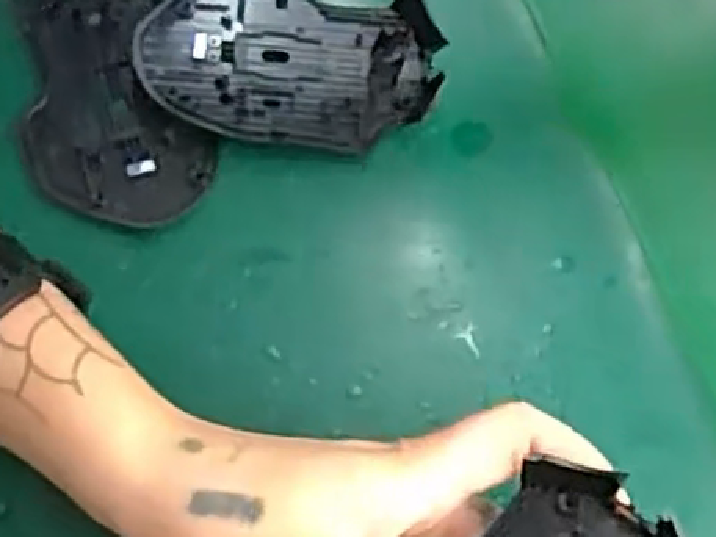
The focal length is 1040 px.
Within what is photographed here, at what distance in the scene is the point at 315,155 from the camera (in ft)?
1.31

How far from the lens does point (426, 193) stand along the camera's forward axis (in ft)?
1.32

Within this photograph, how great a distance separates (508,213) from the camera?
404mm

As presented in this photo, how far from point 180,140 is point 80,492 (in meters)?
0.15

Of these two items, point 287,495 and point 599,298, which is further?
point 599,298

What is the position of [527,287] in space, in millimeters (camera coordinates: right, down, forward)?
(63, 7, 397)

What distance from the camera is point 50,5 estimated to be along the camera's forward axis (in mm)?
414

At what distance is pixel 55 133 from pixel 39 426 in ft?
0.46

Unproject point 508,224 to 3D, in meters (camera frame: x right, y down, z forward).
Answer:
(0.057, -0.017, 0.403)

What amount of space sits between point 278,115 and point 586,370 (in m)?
0.15

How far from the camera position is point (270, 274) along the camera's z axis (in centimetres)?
38.6

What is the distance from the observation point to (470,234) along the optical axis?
0.40 m

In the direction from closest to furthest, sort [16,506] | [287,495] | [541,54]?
[287,495]
[16,506]
[541,54]

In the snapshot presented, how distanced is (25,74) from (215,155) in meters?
0.09

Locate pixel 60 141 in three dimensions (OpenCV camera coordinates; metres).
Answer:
(-0.116, -0.050, 0.397)

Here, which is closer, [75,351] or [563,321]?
[75,351]

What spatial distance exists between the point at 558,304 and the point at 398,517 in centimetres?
13.4

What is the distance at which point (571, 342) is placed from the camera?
39.3 centimetres

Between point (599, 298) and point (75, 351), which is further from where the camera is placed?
point (599, 298)

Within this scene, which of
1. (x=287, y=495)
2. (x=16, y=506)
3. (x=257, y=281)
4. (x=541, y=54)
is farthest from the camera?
(x=541, y=54)

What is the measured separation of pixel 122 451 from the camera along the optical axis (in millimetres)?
295

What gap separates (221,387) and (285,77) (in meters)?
0.12

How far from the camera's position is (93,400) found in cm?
30.2
